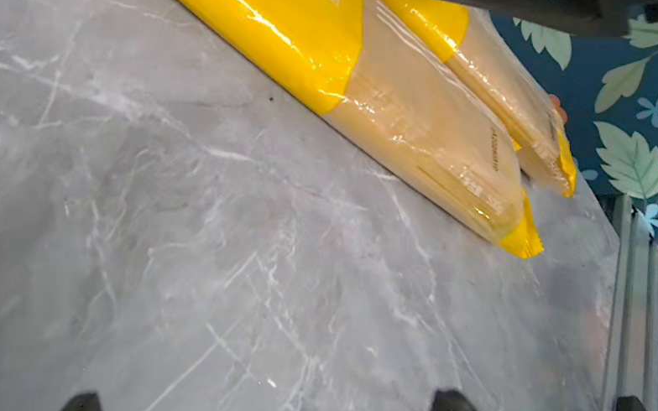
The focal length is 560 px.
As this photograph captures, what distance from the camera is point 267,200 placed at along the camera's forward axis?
8.71 inches

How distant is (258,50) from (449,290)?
149 mm

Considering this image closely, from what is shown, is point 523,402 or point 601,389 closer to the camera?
point 523,402

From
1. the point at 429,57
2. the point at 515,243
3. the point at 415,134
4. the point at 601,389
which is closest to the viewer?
the point at 415,134

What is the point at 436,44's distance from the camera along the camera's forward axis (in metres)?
0.33

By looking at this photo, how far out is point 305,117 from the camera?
253 millimetres

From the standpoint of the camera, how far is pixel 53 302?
152mm

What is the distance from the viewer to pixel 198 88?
0.686 ft

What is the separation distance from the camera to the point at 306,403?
0.688 ft

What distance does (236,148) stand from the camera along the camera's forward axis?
0.708 ft

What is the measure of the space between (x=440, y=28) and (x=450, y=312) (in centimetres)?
15.1

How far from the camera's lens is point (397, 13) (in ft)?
1.05

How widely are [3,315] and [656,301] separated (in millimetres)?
513

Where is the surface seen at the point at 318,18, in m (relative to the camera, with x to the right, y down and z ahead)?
(-0.005, -0.077, 0.237)

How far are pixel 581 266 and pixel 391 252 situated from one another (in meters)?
0.22

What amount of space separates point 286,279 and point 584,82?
42.0cm

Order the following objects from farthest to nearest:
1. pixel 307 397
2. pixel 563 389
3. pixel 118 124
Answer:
pixel 563 389 → pixel 307 397 → pixel 118 124

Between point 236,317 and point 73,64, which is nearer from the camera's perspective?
point 73,64

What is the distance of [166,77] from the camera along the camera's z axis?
19.9cm

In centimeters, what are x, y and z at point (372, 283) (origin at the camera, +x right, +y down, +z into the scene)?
(1.7, 3.0, 25.4)

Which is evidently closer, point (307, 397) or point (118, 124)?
point (118, 124)

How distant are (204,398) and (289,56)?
0.12 metres

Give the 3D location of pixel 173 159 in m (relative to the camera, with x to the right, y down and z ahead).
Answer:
(-0.055, -0.016, 0.192)
